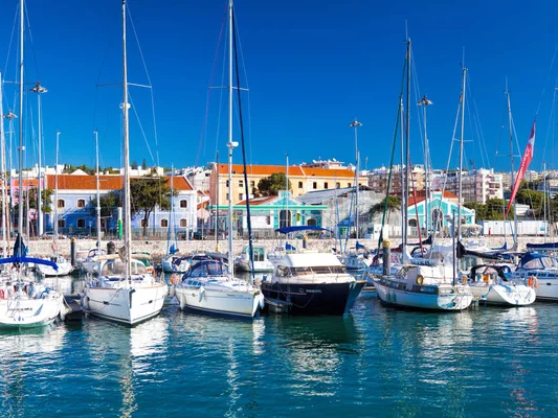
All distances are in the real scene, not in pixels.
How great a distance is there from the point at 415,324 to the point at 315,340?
6.03m

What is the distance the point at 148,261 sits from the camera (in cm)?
4486

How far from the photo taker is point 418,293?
3253 cm

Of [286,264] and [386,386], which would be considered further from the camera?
[286,264]

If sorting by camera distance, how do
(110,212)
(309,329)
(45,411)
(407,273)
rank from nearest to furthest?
1. (45,411)
2. (309,329)
3. (407,273)
4. (110,212)

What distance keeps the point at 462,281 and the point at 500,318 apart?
3879mm

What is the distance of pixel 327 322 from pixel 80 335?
35.1 ft

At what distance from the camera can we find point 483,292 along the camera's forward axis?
3466cm

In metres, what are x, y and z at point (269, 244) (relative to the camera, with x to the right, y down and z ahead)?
(-1.03, 3.82, 70.37)

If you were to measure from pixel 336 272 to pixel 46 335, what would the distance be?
1347 centimetres

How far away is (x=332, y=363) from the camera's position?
21861 mm

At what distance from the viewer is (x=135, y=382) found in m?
19.2

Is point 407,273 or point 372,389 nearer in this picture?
point 372,389

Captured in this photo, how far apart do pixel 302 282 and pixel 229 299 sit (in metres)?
3.53

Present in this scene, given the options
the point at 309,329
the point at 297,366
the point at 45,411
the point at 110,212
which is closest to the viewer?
the point at 45,411

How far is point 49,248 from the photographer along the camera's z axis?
203ft

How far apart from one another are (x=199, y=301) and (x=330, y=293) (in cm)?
615

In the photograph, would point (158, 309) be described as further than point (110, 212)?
No

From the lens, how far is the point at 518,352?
23328 mm

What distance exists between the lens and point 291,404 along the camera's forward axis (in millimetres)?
17238

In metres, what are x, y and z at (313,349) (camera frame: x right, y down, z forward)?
(1.28, 5.22, 23.95)

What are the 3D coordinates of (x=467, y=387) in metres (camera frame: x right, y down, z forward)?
(5.48, 5.19, 18.85)

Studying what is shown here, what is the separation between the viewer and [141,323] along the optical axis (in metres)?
28.4
